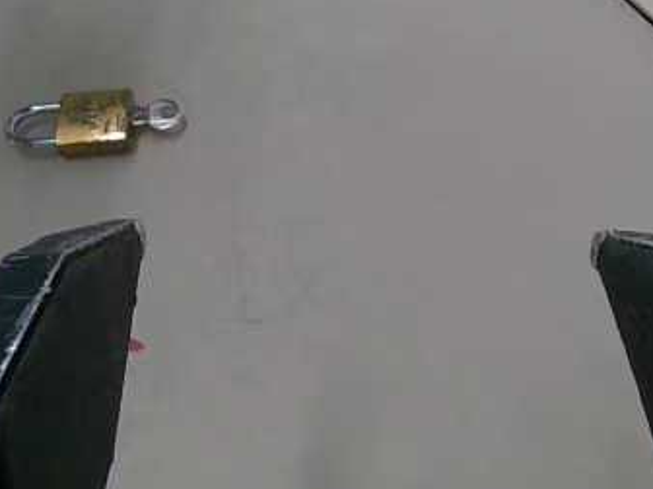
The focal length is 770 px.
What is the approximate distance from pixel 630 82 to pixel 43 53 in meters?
0.213

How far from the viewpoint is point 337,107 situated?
262mm

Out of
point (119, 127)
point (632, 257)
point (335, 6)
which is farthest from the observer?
point (335, 6)

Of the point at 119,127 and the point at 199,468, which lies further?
the point at 119,127

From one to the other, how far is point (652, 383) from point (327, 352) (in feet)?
0.411

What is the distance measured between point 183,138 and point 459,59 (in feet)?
0.345

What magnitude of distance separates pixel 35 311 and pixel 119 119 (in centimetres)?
18.9

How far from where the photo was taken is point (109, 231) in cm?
9.1

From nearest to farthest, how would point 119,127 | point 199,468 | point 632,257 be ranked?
point 632,257
point 199,468
point 119,127

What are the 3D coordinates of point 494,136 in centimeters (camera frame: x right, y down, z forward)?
(5.6, -3.6, 25.7)

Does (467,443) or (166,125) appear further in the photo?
(166,125)

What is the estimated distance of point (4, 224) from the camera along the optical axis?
232 mm

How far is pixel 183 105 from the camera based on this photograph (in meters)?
0.260

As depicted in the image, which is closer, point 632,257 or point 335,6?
point 632,257

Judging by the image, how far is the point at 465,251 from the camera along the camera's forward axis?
0.229 metres

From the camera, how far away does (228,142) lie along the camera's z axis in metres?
0.251

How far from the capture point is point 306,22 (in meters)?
0.287

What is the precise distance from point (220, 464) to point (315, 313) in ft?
0.160

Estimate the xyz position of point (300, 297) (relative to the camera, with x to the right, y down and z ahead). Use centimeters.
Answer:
(-0.7, 1.5, 21.9)

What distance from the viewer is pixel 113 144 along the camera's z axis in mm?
242

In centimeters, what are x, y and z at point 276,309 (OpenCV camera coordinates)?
(-1.4, 1.8, 21.7)

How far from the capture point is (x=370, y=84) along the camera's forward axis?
0.269m

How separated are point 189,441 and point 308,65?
14.1 cm
